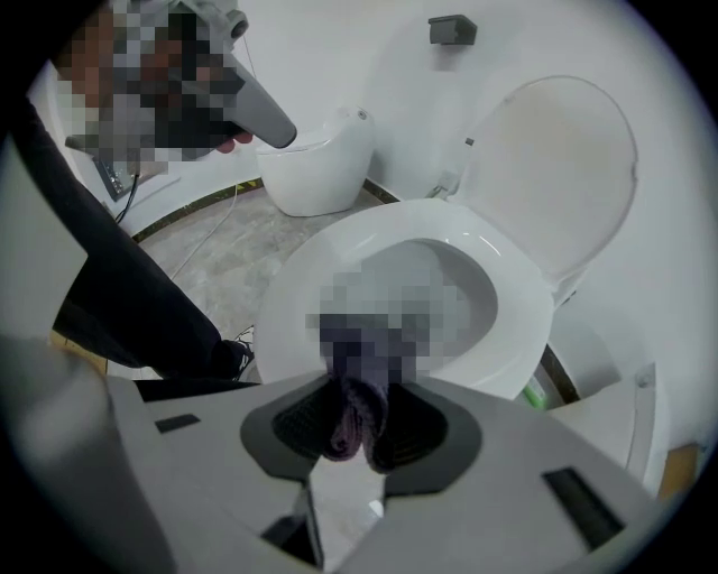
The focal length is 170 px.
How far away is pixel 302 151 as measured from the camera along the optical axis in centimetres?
66.2

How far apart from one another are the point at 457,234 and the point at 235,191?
5.785 ft

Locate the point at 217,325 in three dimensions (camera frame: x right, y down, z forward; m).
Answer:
(-0.601, 0.155, 0.567)

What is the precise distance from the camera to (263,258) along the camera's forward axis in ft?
2.60

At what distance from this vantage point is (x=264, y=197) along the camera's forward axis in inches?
46.03

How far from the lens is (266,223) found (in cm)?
96.7

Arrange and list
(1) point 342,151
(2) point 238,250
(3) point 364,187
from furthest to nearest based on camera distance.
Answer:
(3) point 364,187 > (2) point 238,250 > (1) point 342,151

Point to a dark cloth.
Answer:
[348,424]

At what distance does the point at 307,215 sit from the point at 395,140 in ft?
2.38

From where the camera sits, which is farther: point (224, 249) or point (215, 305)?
point (224, 249)

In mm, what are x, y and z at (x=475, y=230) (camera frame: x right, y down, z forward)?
(228, -118, 298)

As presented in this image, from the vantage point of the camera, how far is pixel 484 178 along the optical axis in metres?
0.30

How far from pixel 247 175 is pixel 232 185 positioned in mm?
160

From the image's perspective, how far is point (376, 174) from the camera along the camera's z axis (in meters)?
1.13

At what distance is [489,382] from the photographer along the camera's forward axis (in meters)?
0.14

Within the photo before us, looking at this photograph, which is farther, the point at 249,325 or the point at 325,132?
the point at 325,132

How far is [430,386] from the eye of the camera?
0.255 ft

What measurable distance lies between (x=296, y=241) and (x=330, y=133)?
625 mm
